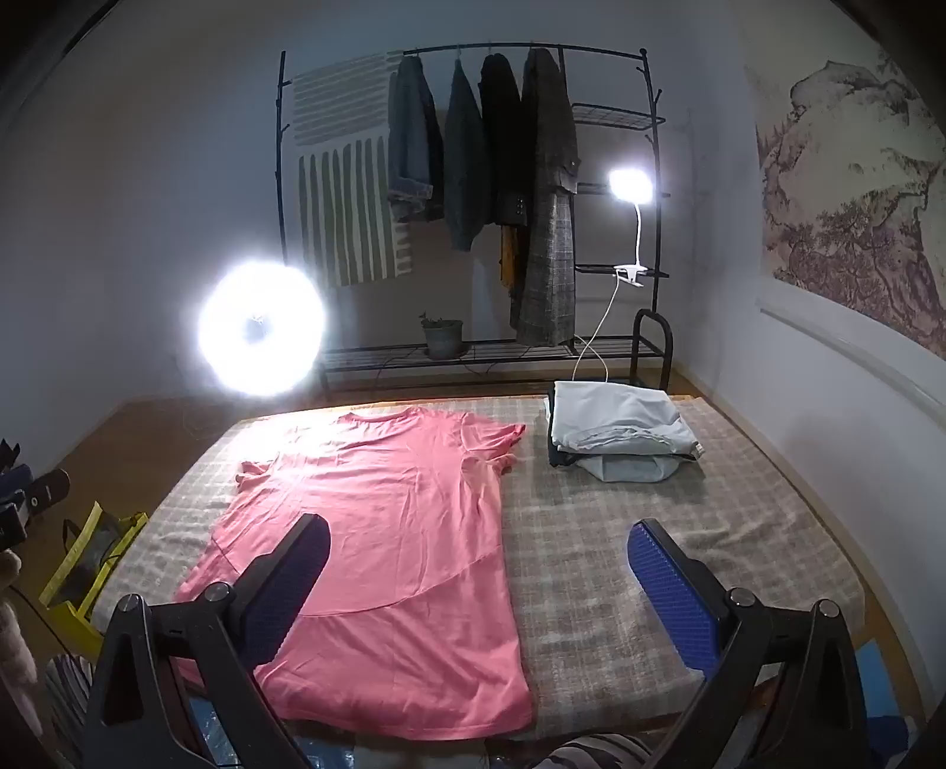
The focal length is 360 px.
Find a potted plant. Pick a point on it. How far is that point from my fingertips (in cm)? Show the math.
Where the fingertips would meet: pixel (477, 510), depth ≈ 12.9 cm
Potted plant: pixel (444, 335), depth ≈ 127.4 cm
Ahead = object depth - fingertip depth = 127.4 - 12.9 = 114.5 cm
Right of the fingertips ≈ -10.6 cm
Down from the fingertips ≈ -30.4 cm
Distance = √(ahead² + right² + down²) = √(114.5² + (-10.6)² + (-30.4)²) = 118.9 cm
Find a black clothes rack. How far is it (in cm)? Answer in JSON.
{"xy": [619, 116], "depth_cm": 86.9}
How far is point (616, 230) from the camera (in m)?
1.420
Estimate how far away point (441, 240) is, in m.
1.498
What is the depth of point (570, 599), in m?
0.334
